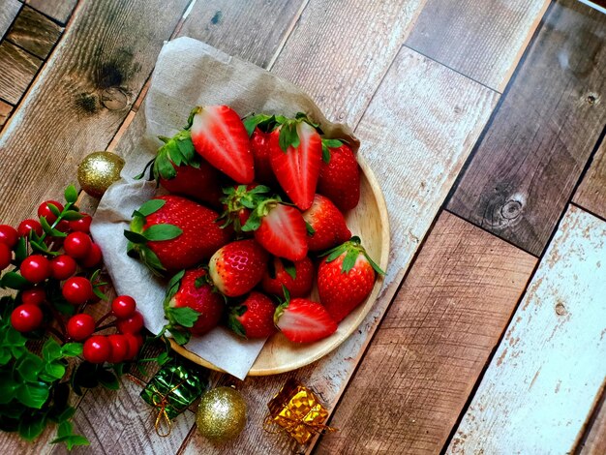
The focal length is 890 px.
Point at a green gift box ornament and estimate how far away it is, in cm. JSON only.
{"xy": [173, 392], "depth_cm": 42.0}
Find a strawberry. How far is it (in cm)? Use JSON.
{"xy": [174, 233], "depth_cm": 39.5}
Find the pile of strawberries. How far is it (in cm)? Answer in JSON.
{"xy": [253, 227], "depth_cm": 39.0}
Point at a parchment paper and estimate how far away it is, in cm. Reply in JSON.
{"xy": [166, 116], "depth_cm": 42.8}
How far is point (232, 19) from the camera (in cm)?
46.1
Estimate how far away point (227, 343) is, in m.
0.419
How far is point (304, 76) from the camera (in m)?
0.458
